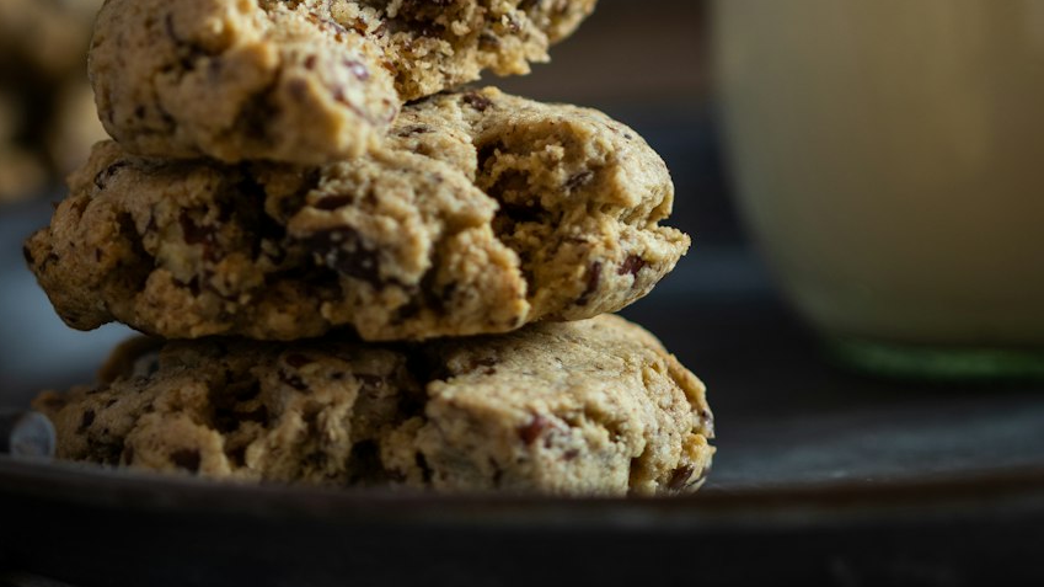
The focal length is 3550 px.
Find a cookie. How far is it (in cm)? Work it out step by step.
Location: (401, 411)
Endpoints: (36, 406), (711, 422)
Span in the image = √((711 − 36)² + (422 − 406)²) = 675 px
Real span ≈ 6.8 cm
Distance = focal length × real span / span in the image = 3550 × 6.8 / 675 = 35.8 cm
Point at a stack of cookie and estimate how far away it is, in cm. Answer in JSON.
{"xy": [370, 211], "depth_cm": 34.8}
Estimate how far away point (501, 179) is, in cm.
36.3
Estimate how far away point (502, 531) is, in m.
0.326
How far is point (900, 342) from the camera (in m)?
0.461
